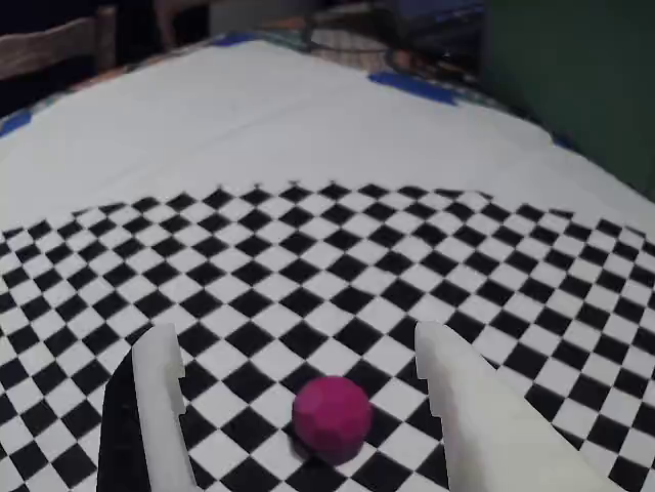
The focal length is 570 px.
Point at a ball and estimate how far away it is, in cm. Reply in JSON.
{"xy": [333, 415], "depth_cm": 21.4}
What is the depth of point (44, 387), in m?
0.24
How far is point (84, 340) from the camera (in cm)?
26.7
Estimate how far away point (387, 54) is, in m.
0.69
